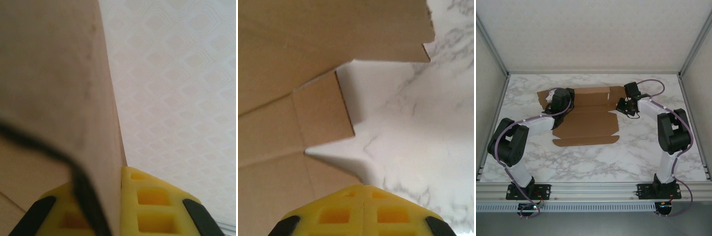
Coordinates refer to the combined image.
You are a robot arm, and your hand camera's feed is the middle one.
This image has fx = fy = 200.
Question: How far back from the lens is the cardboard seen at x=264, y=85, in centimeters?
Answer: About 12.8 cm.

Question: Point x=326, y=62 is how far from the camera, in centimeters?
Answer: I'd say 11.9 cm.

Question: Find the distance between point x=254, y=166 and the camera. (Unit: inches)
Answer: It's 7.4 in away.

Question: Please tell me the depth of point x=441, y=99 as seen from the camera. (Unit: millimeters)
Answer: The camera is 115 mm from point x=441, y=99.

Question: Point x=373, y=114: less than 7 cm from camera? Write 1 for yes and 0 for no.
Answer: 0

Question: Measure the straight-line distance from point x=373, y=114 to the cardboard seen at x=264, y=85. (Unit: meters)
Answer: Close to 0.071 m.

